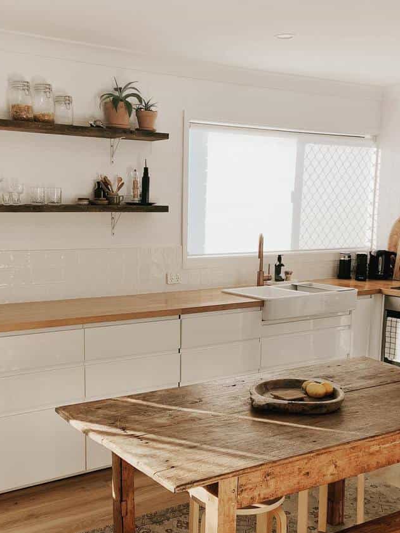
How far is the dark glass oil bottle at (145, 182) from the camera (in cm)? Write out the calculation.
Opposite edges: (145, 159), (145, 204)
Physical size: about 29.9 cm
Size in the image = 204 - 159 = 45 px
Focal length: about 660 px
Depth = focal length * physical size / size in the image = 660 * 29.9 / 45 = 438.5 cm
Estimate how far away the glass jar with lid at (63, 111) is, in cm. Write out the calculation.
Opposite edges: (62, 94), (64, 124)
Physical size: about 18.6 cm
Size in the image = sqrt((64 - 62)^2 + (124 - 94)^2) = 30 px
Depth = focal length * physical size / size in the image = 660 * 18.6 / 30 = 409.2 cm
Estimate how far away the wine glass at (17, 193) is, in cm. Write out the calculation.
Opposite edges: (16, 179), (15, 204)
Physical size: about 15.1 cm
Size in the image = sqrt((16 - 15)^2 + (204 - 179)^2) = 25 px
Depth = focal length * physical size / size in the image = 660 * 15.1 / 25 = 398.6 cm
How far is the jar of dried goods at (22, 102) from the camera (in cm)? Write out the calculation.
Opposite edges: (21, 79), (20, 120)
Physical size: about 23.4 cm
Size in the image = sqrt((21 - 20)^2 + (120 - 79)^2) = 41 px
Depth = focal length * physical size / size in the image = 660 * 23.4 / 41 = 376.7 cm
